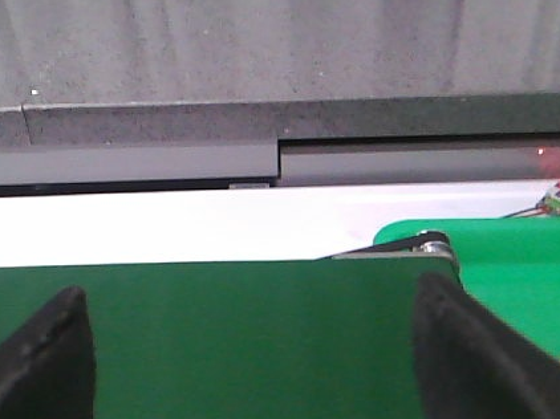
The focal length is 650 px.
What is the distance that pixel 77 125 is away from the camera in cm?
56.5

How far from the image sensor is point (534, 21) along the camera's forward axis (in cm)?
70.2

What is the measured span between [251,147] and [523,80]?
252 mm

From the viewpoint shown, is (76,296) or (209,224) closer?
(76,296)

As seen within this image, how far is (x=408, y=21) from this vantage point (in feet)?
2.336

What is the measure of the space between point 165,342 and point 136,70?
0.325 metres

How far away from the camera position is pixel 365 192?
2.012 feet

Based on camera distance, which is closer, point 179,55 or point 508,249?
point 508,249

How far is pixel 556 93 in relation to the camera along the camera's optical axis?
1.865ft

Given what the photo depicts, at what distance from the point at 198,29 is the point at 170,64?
0.095 metres

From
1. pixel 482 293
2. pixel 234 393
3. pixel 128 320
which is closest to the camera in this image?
pixel 234 393

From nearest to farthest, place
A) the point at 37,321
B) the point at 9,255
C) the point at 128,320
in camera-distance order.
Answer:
the point at 37,321 → the point at 128,320 → the point at 9,255

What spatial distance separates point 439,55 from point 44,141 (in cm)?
38.4

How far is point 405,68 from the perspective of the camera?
61.1 cm

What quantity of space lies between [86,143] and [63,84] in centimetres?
6.7

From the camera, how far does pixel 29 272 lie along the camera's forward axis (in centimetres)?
42.9

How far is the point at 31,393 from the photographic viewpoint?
0.288 ft

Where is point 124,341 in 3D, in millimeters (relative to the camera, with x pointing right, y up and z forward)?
(-90, -76, 381)

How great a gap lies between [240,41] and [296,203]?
19.3 cm

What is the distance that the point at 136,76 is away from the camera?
60.5 cm

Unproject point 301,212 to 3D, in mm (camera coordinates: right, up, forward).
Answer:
(20, -3, 590)

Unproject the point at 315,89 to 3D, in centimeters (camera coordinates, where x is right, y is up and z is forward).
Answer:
(3.2, 10.8, 58.1)

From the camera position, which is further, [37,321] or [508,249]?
[508,249]
